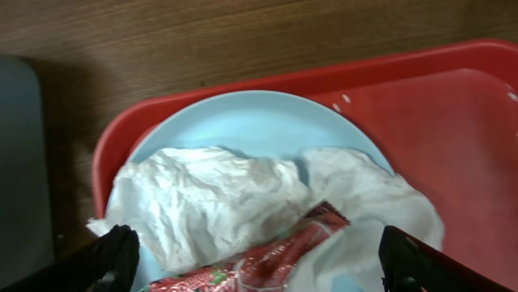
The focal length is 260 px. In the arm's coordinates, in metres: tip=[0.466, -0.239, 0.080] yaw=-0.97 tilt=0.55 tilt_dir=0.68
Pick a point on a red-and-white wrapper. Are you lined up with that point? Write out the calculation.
Red-and-white wrapper: pixel (267, 259)
Spot straight below the gripper: (262, 213)
Error right in the image ≈ 0.003 m
Error up in the image ≈ -0.020 m
Image right, in the arm's axes = (cos(yaw), sin(yaw)) = (cos(-0.97), sin(-0.97)) = (0.565, -0.825)
Image up, in the arm's axes = (-sin(yaw), cos(yaw)) = (0.825, 0.565)
Move = error right × image right + error up × image up = 0.003 × (0.565, -0.825) + (-0.020) × (0.825, 0.565) = (-0.015, -0.014) m
New position = tip + move = (0.466, -0.239) + (-0.015, -0.014) = (0.451, -0.253) m
Length of the move = √((-0.015)² + (-0.014)²) = 0.021 m
Lined up (within 0.02 m)? 0.021 ≥ 0.02, so no
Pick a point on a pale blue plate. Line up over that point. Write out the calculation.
Pale blue plate: pixel (242, 122)
Spot straight below the gripper: (262, 213)
Error right in the image ≈ -0.013 m
Error up in the image ≈ 0.055 m
Image right, in the arm's axes = (cos(yaw), sin(yaw)) = (cos(-0.97), sin(-0.97)) = (0.565, -0.825)
Image up, in the arm's axes = (-sin(yaw), cos(yaw)) = (0.825, 0.565)
Move = error right × image right + error up × image up = -0.013 × (0.565, -0.825) + 0.055 × (0.825, 0.565) = (0.038, 0.042) m
New position = tip + move = (0.466, -0.239) + (0.038, 0.042) = (0.504, -0.197) m
Length of the move = √(0.038² + 0.042²) = 0.057 m
Lined up before the move (within 0.02 m)? 0.057 ≥ 0.02, so no
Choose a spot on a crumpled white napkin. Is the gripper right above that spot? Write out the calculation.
Crumpled white napkin: pixel (202, 202)
Spot straight below the gripper: (262, 213)
Error right in the image ≈ -0.038 m
Error up in the image ≈ 0.005 m
Image right, in the arm's axes = (cos(yaw), sin(yaw)) = (cos(-0.97), sin(-0.97)) = (0.565, -0.825)
Image up, in the arm's axes = (-sin(yaw), cos(yaw)) = (0.825, 0.565)
Move = error right × image right + error up × image up = -0.038 × (0.565, -0.825) + 0.005 × (0.825, 0.565) = (-0.017, 0.034) m
New position = tip + move = (0.466, -0.239) + (-0.017, 0.034) = (0.449, -0.205) m
Length of the move = √((-0.017)² + 0.034²) = 0.038 m
Lined up (within 0.02 m)? 0.038 ≥ 0.02, so no
